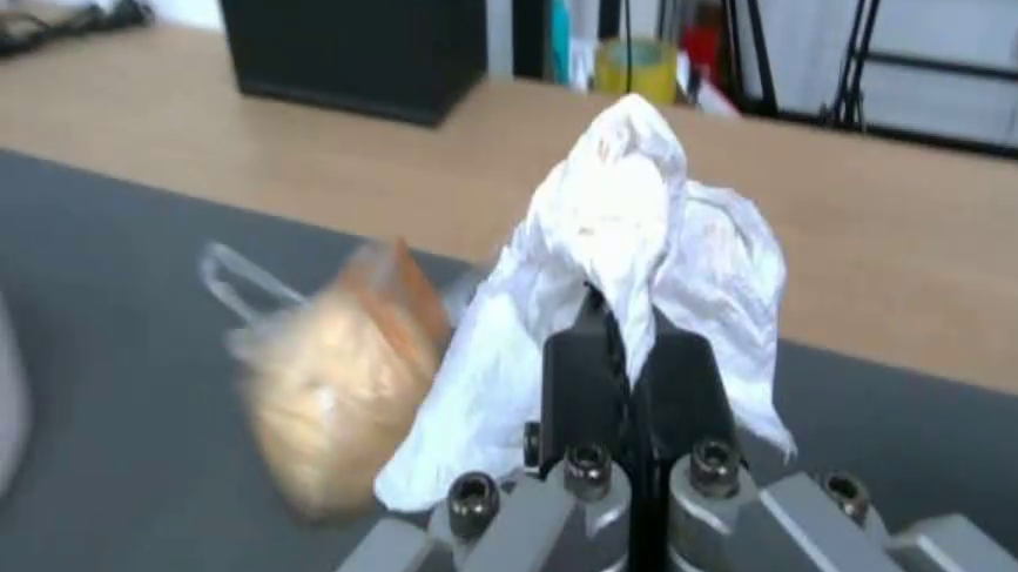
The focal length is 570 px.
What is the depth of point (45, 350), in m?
0.29
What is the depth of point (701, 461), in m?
0.09
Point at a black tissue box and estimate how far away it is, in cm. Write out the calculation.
Position in the image: (382, 39)
Endpoints: (226, 29), (484, 31)
Span in the image = √((484 - 226)² + (31 - 29)²) = 258 px
Physical span ≈ 23.2 cm
Distance from the camera = focal length × physical span / span in the image = 570 × 23.2 / 258 = 51.3 cm
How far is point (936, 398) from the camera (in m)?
0.29
